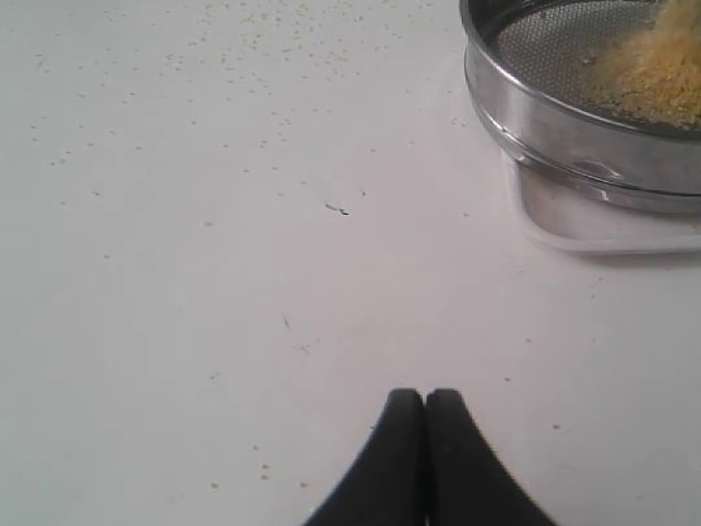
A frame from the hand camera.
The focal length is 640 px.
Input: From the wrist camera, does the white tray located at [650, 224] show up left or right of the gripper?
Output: Right
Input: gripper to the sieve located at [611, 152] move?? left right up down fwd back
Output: Right 82 millimetres, up 21 millimetres, forward 171 millimetres
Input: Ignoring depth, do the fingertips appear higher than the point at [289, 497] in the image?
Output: Yes
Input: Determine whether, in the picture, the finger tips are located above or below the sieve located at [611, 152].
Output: Below
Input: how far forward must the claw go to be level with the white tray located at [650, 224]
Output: ~188 millimetres
